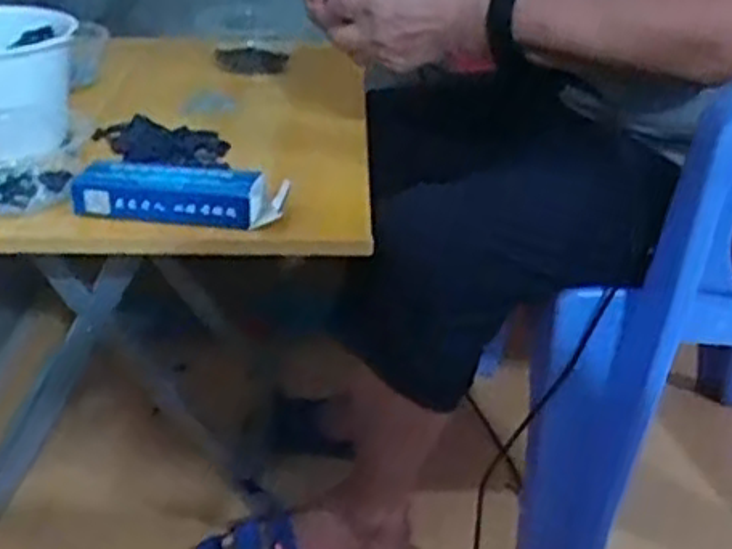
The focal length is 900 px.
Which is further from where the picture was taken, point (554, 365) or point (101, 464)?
point (101, 464)

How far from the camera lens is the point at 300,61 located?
3.102 feet

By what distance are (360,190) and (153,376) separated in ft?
1.381

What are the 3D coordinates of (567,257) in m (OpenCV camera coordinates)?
(0.195, -0.016, 0.858)

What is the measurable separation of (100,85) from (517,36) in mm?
565

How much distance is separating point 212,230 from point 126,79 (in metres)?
0.412

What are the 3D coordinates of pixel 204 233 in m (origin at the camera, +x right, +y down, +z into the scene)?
(-0.125, -0.032, 0.703)

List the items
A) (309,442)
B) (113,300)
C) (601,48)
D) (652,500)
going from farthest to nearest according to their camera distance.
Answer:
(309,442) > (652,500) > (113,300) > (601,48)

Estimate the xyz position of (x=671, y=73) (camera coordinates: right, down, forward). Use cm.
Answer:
(21.8, -14.4, 62.9)

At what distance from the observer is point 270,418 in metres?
1.159

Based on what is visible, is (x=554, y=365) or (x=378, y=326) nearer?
(x=554, y=365)

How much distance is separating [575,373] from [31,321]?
77.8 centimetres

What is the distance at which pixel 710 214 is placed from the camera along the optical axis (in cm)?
71.1

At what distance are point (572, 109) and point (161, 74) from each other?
1.668ft

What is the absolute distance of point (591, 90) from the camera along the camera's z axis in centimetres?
67.4

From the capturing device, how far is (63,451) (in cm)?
113.9

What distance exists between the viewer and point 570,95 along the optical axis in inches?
27.00

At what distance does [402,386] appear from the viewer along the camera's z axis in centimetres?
108.8

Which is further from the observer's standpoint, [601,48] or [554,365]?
[554,365]

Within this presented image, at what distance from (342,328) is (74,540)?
45.7 cm

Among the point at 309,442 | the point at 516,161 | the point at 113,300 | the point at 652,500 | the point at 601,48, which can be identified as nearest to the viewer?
the point at 601,48

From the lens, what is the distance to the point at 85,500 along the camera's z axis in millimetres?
1158

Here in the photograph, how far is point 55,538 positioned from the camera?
1.166 m
